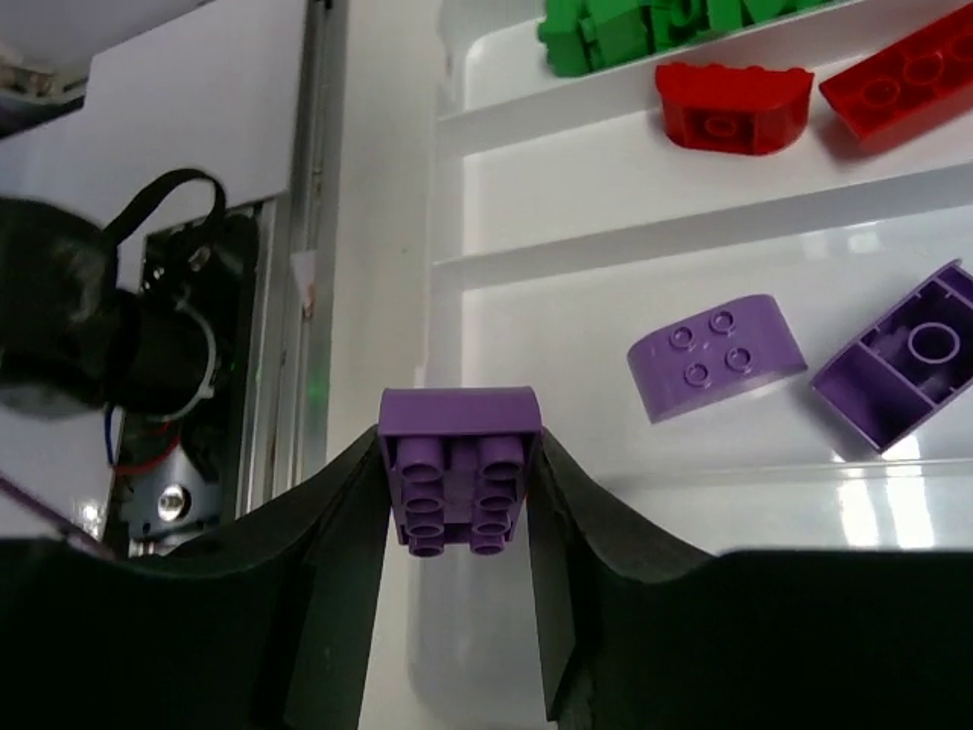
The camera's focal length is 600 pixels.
Physically, the purple lego located at (735, 349) is about 6.1 cm in length.
A grasp on the red lego located at (718, 107) requires a jaw opening of about 3.4 cm.
The true width of the purple lego located at (735, 349) is 3.4 cm.
A straight line from the white tray located at (545, 254) to the purple brick located at (906, 365) would be 14.4 cm long.
Between the purple brick located at (906, 365) and the white tray located at (545, 254), the one lying at greater depth is the white tray.
The purple lego located at (735, 349) sits 22.3 cm from the camera.
